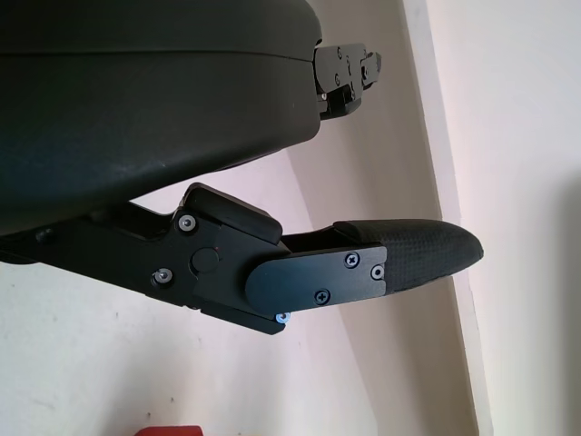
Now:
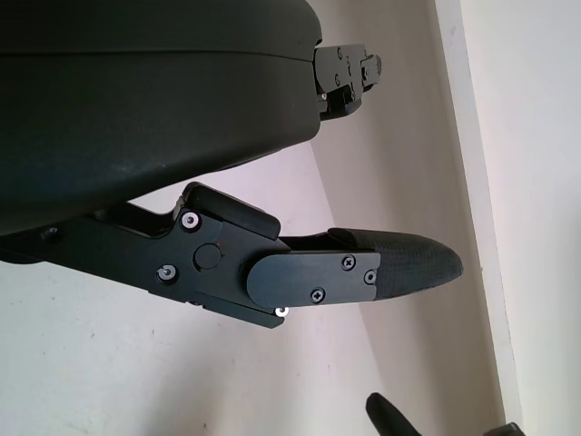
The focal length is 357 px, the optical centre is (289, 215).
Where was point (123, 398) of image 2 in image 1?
[89, 376]
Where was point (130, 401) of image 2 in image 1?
[95, 378]
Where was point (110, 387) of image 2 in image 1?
[75, 366]
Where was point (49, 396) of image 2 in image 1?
[13, 376]
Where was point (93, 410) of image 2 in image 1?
[58, 387]
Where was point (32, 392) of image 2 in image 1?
out of view
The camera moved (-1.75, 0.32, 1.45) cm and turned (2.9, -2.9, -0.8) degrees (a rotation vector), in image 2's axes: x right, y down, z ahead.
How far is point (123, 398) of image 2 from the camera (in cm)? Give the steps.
Match in image 1: (89, 376)
Lens distortion: small
Without the rotation = (89, 376) rotated by (-2.9, 2.9, 0.8) degrees = (105, 391)
Parallax in x = 105 − 123 = -18 px
Pixels from centre = 105 − 289 = -184 px
Depth = (focal length × move right − pixels from centre × move ahead) ÷ parallax = (357 × (-1.75) − (-184) × 1.45) ÷ (-18) = (-624.75 − (-266.8)) ÷ (-18) = -357.95 ÷ (-18) = 19.9 cm
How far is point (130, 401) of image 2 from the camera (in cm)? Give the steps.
Match in image 1: (95, 378)
Lens distortion: small
Without the rotation = (95, 378) rotated by (-2.9, 2.9, 0.8) degrees = (111, 393)
Parallax in x = 111 − 130 = -19 px
Pixels from centre = 111 − 289 = -178 px
Depth = (focal length × move right − pixels from centre × move ahead) ÷ parallax = (357 × (-1.75) − (-178) × 1.45) ÷ (-19) = (-624.75 − (-258.1)) ÷ (-19) = -366.65 ÷ (-19) = 19.3 cm
